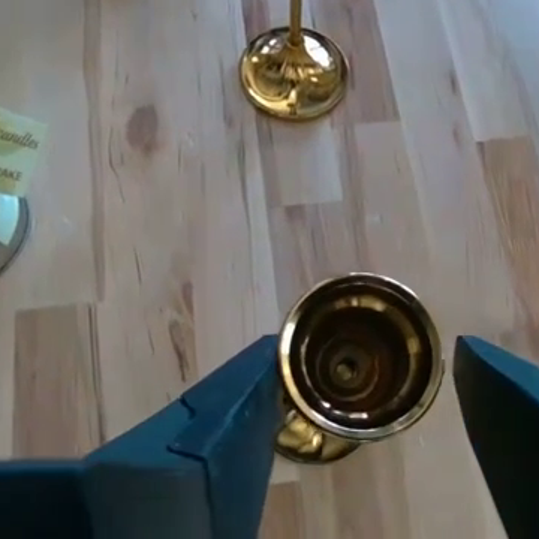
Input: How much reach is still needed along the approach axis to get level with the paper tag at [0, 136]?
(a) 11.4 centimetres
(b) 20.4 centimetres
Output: (a) 11.4 centimetres
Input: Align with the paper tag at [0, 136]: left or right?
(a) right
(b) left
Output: (b) left
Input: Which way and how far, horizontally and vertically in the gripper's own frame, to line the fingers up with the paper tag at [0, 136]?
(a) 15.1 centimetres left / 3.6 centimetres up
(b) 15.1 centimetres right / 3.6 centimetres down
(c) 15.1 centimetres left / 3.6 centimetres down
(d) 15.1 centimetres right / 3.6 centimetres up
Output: (a) 15.1 centimetres left / 3.6 centimetres up
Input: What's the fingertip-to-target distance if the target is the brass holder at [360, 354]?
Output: 0.6 centimetres
